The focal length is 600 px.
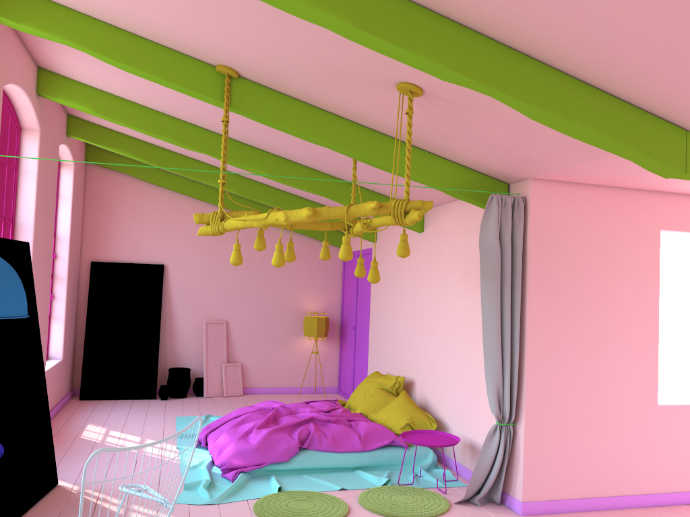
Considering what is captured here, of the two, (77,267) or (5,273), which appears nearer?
(5,273)

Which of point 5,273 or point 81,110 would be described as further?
point 81,110

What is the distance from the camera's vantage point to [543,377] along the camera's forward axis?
17.2ft

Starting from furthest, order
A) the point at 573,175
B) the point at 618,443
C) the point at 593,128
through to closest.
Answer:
the point at 618,443 → the point at 573,175 → the point at 593,128

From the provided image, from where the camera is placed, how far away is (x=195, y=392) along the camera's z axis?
10025mm

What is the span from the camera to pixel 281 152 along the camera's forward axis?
6.85 meters

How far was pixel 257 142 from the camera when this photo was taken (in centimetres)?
673

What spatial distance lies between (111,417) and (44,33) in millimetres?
5463

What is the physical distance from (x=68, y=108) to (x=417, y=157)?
504 cm

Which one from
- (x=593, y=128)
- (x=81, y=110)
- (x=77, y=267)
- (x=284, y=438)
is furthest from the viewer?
(x=77, y=267)

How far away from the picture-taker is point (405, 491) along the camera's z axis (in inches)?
219

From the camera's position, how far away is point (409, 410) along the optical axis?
678 centimetres

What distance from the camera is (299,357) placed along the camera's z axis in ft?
35.3

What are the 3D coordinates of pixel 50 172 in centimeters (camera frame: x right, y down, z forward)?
(-357, -113, 726)

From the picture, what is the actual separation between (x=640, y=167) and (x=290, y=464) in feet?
13.8

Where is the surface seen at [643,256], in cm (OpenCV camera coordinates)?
(278, -9, 558)

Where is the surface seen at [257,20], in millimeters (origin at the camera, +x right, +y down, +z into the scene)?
(-573, -1598, 3896)

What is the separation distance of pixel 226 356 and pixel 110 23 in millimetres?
6615

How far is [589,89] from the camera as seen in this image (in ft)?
11.3

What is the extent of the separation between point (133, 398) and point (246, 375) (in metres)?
1.91

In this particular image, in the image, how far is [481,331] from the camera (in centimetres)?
597

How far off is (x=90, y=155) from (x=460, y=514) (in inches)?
315

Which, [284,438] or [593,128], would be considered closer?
[593,128]
